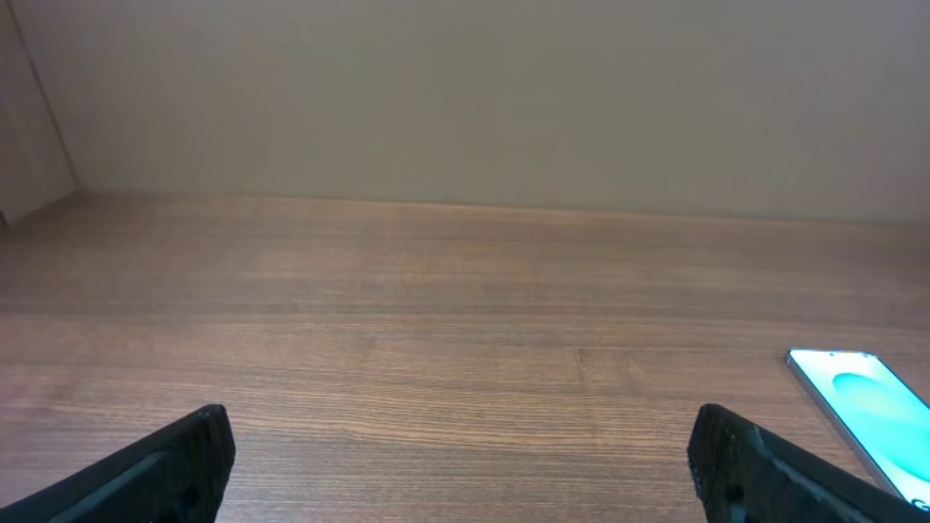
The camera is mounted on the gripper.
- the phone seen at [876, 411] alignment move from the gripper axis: 281 millimetres right, then 159 millimetres down
